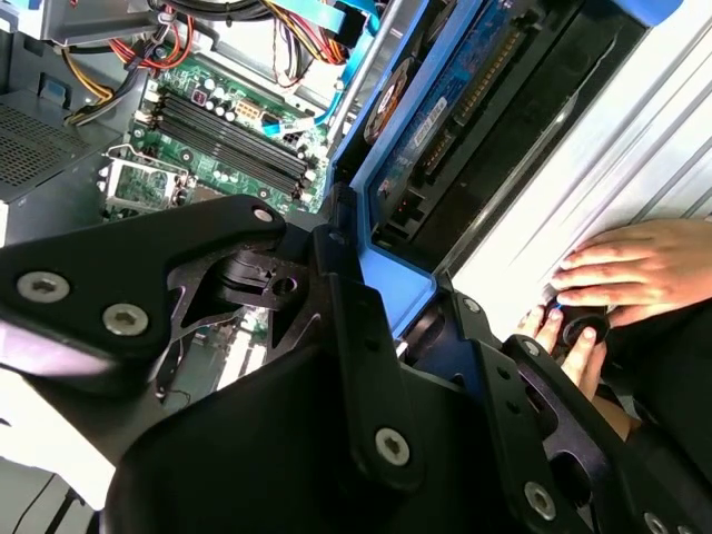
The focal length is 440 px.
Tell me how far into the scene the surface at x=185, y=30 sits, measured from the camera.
344 millimeters
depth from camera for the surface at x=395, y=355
85 millimeters
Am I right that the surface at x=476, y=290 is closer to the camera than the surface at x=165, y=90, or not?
No
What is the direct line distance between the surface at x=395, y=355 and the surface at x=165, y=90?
359 millimeters
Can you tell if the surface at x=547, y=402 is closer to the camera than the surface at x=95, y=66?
Yes
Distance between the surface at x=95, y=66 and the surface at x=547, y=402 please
419 millimeters
